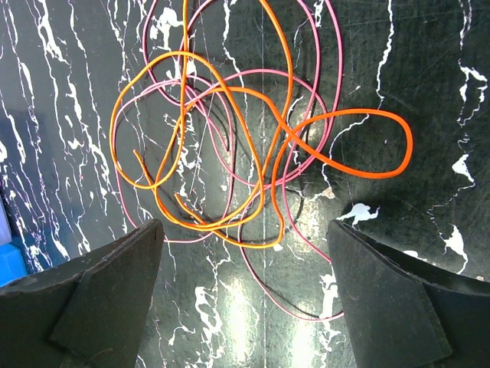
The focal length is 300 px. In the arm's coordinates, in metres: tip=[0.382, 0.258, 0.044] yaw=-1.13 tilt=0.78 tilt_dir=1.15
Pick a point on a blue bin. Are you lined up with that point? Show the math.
Blue bin: pixel (12, 266)
Spot straight below the gripper: (274, 206)
Gap right in the image ≈ -0.391 m
Gap up in the image ≈ -0.161 m
Image right, in the arm's axes = (cos(yaw), sin(yaw)) = (cos(-1.13), sin(-1.13)) = (0.427, -0.904)
Image up, in the arm's axes = (-sin(yaw), cos(yaw)) = (0.904, 0.427)
Move = gap right · image right + gap up · image up = -0.391 · (0.427, -0.904) + (-0.161) · (0.904, 0.427) = (-0.313, 0.285) m
Goal = tip + move = (0.382, 0.258) + (-0.313, 0.285) = (0.069, 0.543) m
Distance to move = √((-0.313)² + 0.285²) = 0.423 m
Lined up (within 0.02 m)? 0.423 ≥ 0.02, so no
